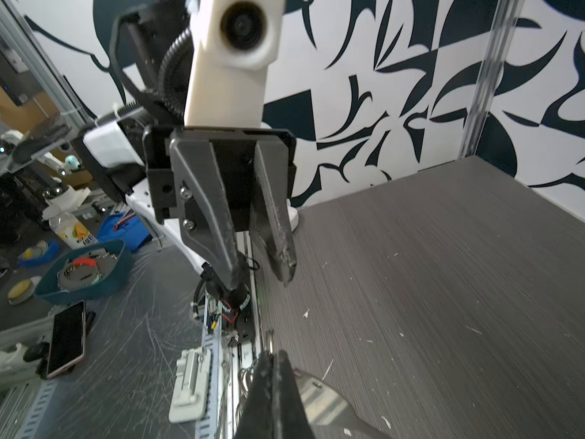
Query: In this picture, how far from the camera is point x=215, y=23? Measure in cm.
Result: Looks like 10.6cm.
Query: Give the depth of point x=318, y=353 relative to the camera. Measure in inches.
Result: About 18.1in.
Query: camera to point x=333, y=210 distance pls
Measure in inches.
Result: Around 28.8in.
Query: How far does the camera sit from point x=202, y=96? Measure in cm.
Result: 14.5cm from the camera.
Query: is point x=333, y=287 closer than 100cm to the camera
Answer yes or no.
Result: yes
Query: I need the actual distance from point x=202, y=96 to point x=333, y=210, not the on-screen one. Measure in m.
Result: ~0.613m
